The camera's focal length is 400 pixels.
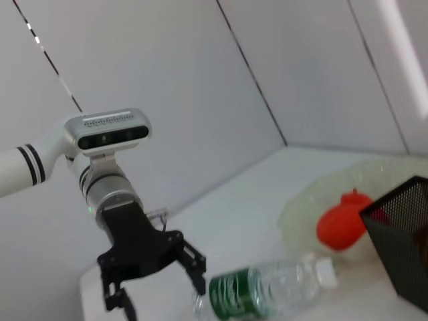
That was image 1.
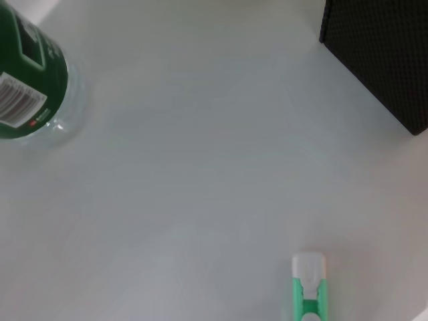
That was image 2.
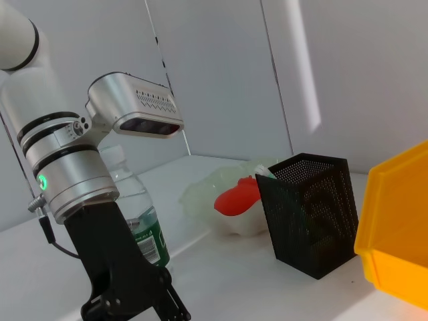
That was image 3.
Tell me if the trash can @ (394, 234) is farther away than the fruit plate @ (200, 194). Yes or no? No
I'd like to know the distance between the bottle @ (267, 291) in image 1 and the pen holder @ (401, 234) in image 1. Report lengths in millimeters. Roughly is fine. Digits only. 178
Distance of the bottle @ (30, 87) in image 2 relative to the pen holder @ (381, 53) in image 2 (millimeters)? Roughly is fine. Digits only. 147
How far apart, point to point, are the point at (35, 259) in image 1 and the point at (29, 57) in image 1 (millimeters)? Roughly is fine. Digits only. 427
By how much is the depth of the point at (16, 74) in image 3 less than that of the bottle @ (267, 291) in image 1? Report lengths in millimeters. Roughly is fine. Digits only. 105
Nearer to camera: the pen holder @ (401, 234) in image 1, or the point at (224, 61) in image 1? pen holder @ (401, 234) in image 1
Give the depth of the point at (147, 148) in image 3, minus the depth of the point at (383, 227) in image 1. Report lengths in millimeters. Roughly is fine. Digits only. 706
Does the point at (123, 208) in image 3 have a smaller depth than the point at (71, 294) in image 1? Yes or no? Yes
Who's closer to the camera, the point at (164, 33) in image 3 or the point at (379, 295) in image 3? point at (379, 295) in image 3
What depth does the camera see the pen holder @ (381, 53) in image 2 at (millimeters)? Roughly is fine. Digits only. 169
